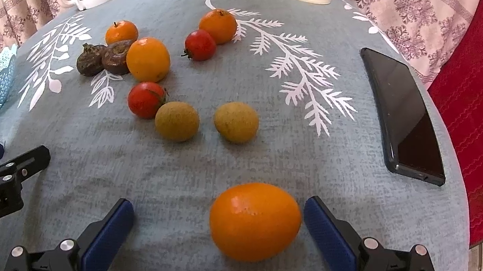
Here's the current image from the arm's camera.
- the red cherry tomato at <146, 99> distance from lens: 5.4 inches
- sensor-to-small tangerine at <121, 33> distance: 7.5 inches
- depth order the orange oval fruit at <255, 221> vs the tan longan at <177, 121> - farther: The tan longan
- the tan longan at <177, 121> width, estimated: 1.1 inches
